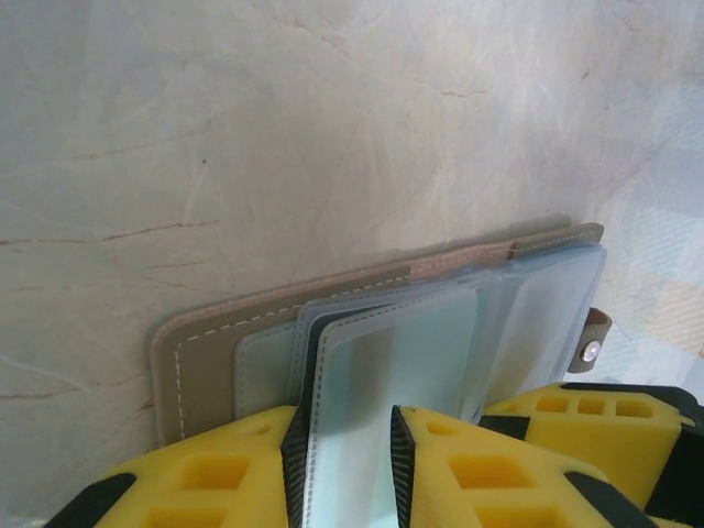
Looking at this photo, is the point at (376,207) or the point at (645,449) farther from where the picture was taken?
A. the point at (645,449)
B. the point at (376,207)
Answer: A
what depth is the point at (546,349) at
A. 7.6 centimetres
B. 67.2 centimetres
C. 32.5 centimetres
D. 15.7 centimetres
Answer: D
Is the point at (681,295) out past 50 centimetres from the camera?
A. Yes
B. No
Answer: B
What distance is the point at (391,194) from the camera at?
A. 26.5 centimetres
B. 15.8 centimetres
C. 9.4 centimetres
Answer: C
Would you say the point at (619,453) sits under 8 centimetres away from the camera?
A. No
B. Yes
Answer: A
what is distance of the point at (448,435) to the camera
A. 4.4 centimetres
B. 7.4 centimetres
Answer: B
What's the 3D distance the point at (391,194) to the point at (645,449)?
A. 114.2 centimetres
B. 52.3 centimetres
C. 24.0 centimetres
D. 11.0 centimetres
Answer: D
